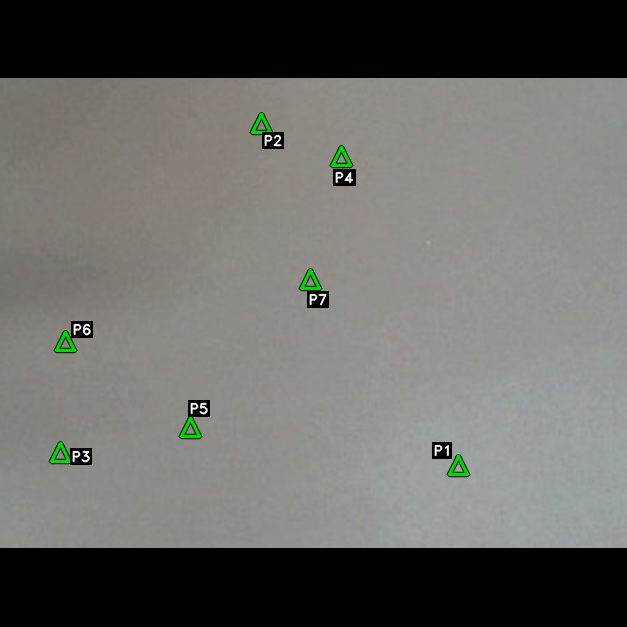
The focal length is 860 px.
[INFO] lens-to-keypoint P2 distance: 0.617 metres
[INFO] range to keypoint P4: 0.617 metres
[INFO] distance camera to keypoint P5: 0.576 metres
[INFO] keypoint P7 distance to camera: 0.600 metres
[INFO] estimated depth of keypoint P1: 0.586 metres
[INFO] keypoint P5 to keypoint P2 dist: 0.224 metres
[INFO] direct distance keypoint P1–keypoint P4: 0.231 metres
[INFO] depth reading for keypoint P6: 0.579 metres
